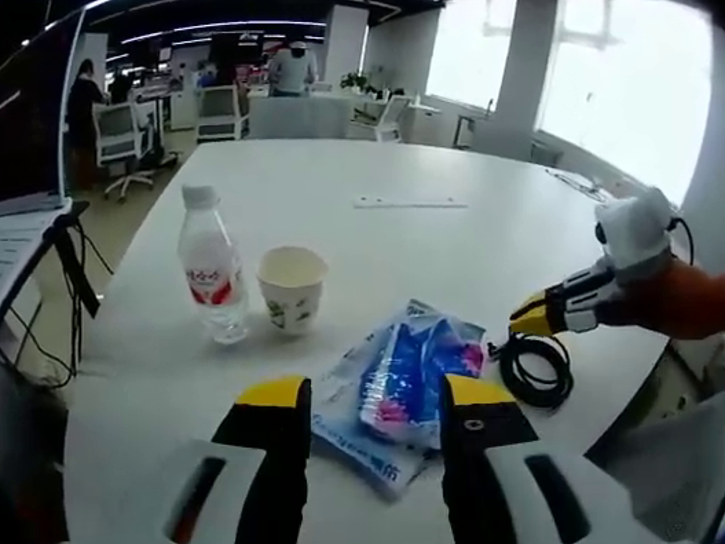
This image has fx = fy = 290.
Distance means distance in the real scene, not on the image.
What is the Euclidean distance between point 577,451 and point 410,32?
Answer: 5.99 m
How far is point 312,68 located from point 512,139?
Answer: 1.98 m
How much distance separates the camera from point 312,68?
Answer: 2.30 m
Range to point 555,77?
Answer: 1.93 m
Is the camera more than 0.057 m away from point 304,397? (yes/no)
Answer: Yes
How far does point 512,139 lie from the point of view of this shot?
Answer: 1.65 m
